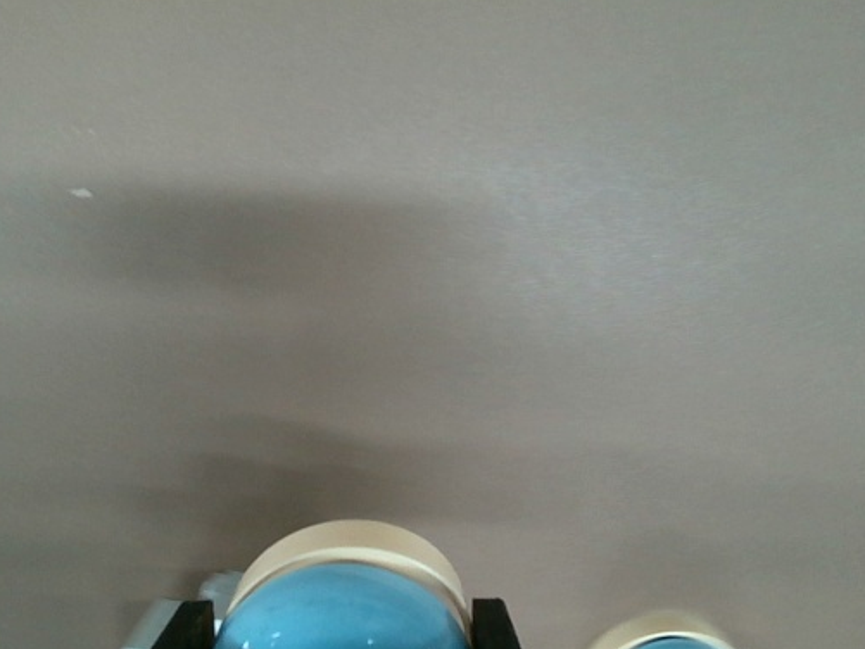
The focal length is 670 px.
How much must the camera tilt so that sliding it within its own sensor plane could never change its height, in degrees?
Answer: Approx. 7°.
